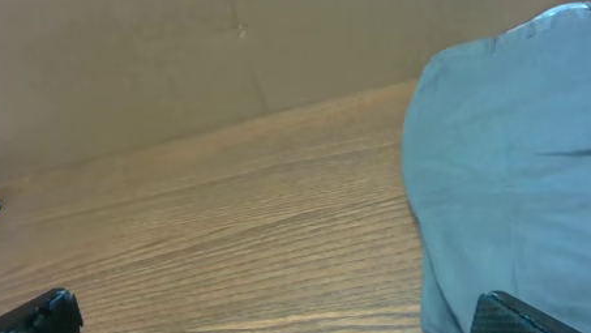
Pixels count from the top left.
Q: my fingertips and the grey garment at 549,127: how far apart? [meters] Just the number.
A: 0.350
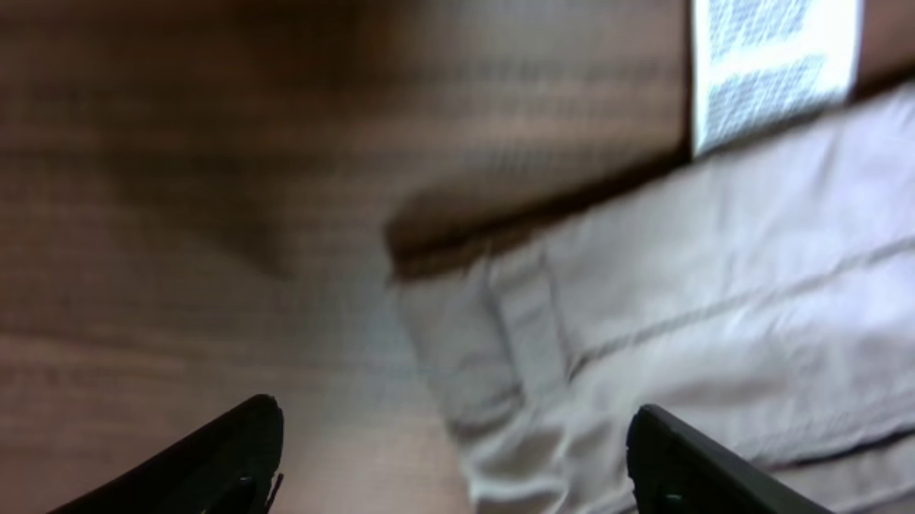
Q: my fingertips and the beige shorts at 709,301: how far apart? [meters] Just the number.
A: 0.085
